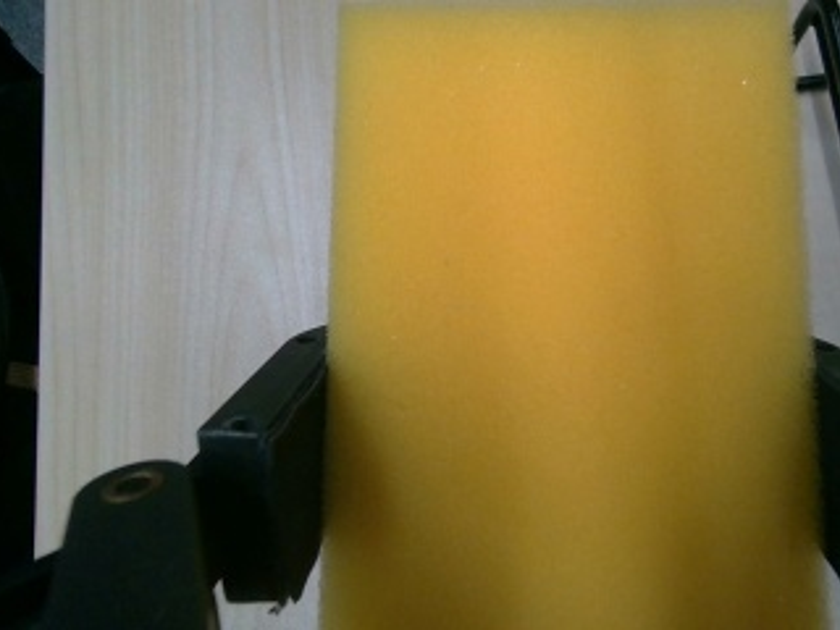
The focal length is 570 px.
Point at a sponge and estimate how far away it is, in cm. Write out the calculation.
Position in the image: (570, 316)
Edges: (332, 314), (804, 314)
Apparent span = 804 − 332 = 472 px
Physical span ≈ 6.0 cm
Distance from the camera = focal length × physical span / apparent span = 570 × 6.0 / 472 = 7.2 cm
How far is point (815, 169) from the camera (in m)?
0.175
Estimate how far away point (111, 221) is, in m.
0.187
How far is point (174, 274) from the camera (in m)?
0.183
